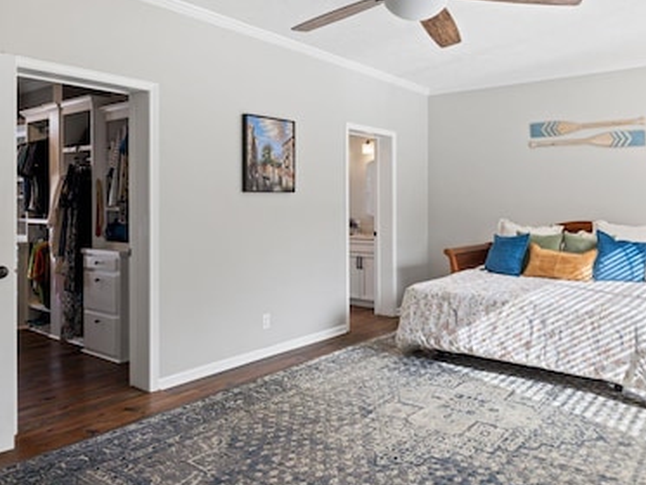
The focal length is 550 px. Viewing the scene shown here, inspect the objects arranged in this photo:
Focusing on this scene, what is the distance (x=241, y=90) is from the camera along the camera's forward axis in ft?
14.1

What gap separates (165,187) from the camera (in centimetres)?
388

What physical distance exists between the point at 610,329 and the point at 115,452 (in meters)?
2.88

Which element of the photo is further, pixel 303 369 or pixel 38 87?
pixel 38 87

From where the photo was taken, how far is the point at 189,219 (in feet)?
13.2

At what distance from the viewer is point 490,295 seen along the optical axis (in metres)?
3.94

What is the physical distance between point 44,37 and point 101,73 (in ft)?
1.12

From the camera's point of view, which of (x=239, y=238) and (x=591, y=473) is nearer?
(x=591, y=473)

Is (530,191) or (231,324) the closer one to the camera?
(231,324)

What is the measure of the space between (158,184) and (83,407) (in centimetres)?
145

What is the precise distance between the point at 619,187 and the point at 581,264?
115 centimetres

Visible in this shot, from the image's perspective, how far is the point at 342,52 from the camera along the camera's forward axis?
4.85 meters

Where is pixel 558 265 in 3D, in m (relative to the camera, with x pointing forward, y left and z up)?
(4.47, -2.00, -0.20)

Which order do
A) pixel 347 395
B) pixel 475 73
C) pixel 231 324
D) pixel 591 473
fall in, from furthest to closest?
1. pixel 475 73
2. pixel 231 324
3. pixel 347 395
4. pixel 591 473

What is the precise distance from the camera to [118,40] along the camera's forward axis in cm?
357

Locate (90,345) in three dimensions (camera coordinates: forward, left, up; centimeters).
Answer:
(504, 191, -85)

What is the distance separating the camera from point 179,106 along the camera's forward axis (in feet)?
12.8

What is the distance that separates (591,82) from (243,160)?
348 cm

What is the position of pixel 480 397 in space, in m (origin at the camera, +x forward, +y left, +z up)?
(3.46, -1.01, -0.98)

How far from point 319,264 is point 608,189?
9.49ft

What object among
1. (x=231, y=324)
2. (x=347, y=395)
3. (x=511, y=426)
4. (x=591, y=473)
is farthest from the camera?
(x=231, y=324)

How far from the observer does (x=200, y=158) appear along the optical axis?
406cm

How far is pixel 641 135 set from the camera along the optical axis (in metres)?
4.80
